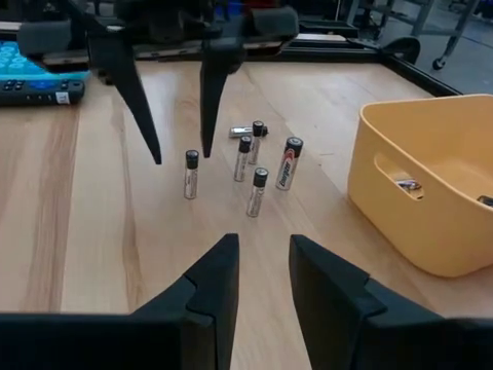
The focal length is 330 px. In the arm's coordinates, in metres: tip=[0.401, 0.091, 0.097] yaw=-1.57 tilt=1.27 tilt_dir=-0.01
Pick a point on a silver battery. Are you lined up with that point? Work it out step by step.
Silver battery: pixel (192, 153)
Spot straight below the gripper: below the picture
Error right in the picture ~ -0.040 m
Error up in the picture ~ 0.143 m
Picture right, in the arm's axes = (cos(yaw), sin(yaw)) = (cos(-1.57), sin(-1.57)) = (0.001, -1.000)
Picture up, in the arm's axes = (-sin(yaw), cos(yaw)) = (1.000, 0.001)
Move = error right * picture right + error up * picture up = -0.040 * (0.001, -1.000) + 0.143 * (1.000, 0.001) = (0.143, 0.040) m
Goal = tip + move = (0.401, 0.091) + (0.143, 0.040) = (0.544, 0.131) m
Length of the move = sqrt(0.143**2 + 0.040**2) = 0.148 m
Lined up (within 0.02 m)? 0.148 >= 0.02, so no
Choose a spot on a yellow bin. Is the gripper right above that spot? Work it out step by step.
Yellow bin: pixel (445, 142)
Spot straight below the gripper: below the picture
Error right in the picture ~ 0.215 m
Error up in the picture ~ 0.228 m
Picture right, in the arm's axes = (cos(yaw), sin(yaw)) = (cos(-1.57), sin(-1.57)) = (0.001, -1.000)
Picture up, in the arm's axes = (-sin(yaw), cos(yaw)) = (1.000, 0.001)
Move = error right * picture right + error up * picture up = 0.215 * (0.001, -1.000) + 0.228 * (1.000, 0.001) = (0.228, -0.215) m
Goal = tip + move = (0.401, 0.091) + (0.228, -0.215) = (0.629, -0.124) m
Length of the move = sqrt(0.228**2 + (-0.215)**2) = 0.313 m
Lined up (within 0.02 m)? 0.313 >= 0.02, so no
